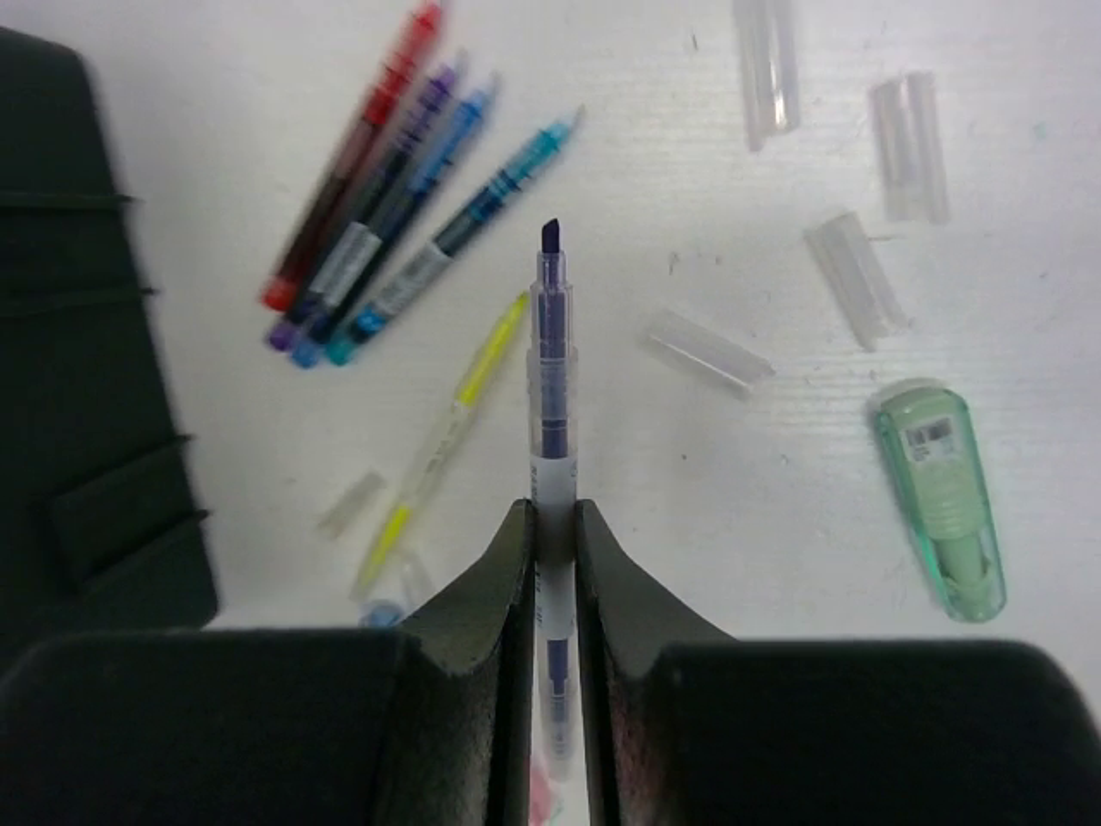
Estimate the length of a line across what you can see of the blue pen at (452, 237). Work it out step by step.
Actual size ~ 12.2 cm
Endpoints: (332, 359), (582, 108)
Apparent size = sqrt((582 - 332)**2 + (359 - 108)**2) = 354 px
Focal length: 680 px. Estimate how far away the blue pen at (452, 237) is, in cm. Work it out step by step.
Distance from the camera = focal length * actual size / apparent size = 680 * 12.2 / 354 = 23.4 cm
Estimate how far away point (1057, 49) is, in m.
0.19
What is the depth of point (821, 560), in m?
0.24
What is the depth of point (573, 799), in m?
0.29
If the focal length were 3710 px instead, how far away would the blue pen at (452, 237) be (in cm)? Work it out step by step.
Distance from the camera = focal length * actual size / apparent size = 3710 * 12.2 / 354 = 127.9 cm
